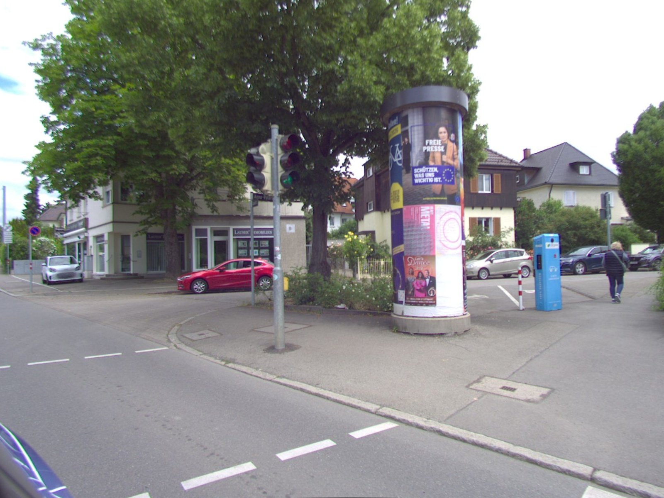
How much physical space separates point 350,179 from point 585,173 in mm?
36935

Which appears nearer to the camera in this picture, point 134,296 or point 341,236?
point 134,296

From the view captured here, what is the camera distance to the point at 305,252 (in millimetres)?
23999

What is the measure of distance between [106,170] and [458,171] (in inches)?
623

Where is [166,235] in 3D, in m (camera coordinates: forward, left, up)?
(26.67, 10.43, 0.85)

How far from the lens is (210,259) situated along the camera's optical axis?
23.3 meters

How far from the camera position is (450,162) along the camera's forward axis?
7065 mm

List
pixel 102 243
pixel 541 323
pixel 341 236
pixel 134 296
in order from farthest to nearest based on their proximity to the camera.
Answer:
pixel 341 236
pixel 102 243
pixel 134 296
pixel 541 323

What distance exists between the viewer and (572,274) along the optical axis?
2159 cm

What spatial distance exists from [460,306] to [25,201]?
94.2 meters

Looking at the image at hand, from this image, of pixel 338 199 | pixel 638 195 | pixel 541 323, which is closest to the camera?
pixel 541 323

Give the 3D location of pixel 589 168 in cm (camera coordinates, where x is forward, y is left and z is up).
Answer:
(3745, -2400, 730)

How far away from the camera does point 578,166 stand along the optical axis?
37.2 meters

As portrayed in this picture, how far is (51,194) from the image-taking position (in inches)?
857

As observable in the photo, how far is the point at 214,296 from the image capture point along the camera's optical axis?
62.4ft

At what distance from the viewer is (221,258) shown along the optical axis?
23743 mm

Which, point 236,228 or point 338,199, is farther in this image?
point 236,228

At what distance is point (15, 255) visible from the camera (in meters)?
37.6

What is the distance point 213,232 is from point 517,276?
1785 centimetres

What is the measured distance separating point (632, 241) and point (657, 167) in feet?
19.1

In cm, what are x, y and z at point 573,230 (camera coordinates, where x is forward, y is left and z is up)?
(2583, -1553, 116)

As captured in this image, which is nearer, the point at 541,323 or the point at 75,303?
the point at 541,323

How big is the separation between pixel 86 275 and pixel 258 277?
1623 cm
